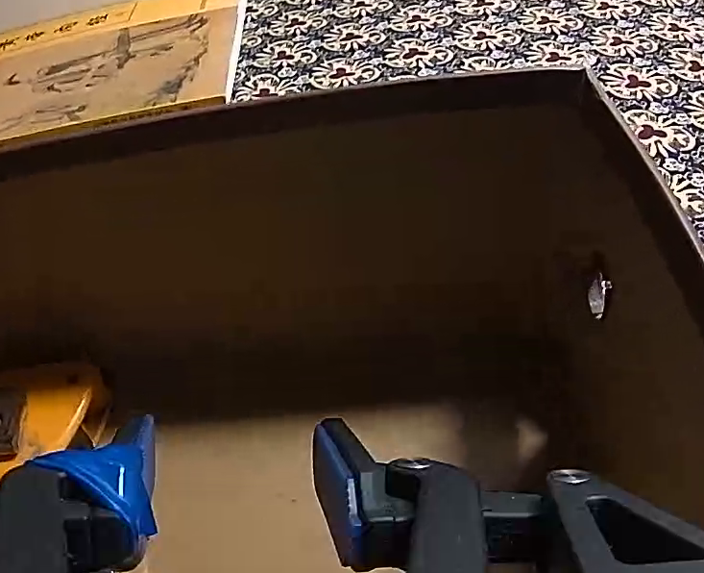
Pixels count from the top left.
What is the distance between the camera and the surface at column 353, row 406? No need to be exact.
245 mm

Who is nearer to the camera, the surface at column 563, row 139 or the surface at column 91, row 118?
the surface at column 563, row 139

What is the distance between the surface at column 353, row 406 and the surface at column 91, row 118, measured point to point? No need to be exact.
260 mm

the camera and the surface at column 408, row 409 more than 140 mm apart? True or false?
true

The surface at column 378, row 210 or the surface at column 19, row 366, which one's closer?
the surface at column 378, row 210

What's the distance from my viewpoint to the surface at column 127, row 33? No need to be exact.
474 mm

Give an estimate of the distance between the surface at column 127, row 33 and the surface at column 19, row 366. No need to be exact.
316 mm

